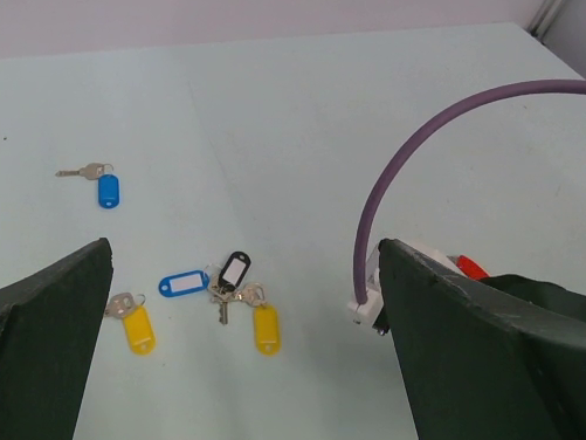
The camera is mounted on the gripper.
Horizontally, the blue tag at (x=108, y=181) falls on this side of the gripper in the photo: left
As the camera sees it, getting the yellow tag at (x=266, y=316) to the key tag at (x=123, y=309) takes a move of 12.9 cm left, 0.9 cm up and 1.0 cm back.
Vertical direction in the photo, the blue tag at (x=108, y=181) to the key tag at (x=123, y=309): down.
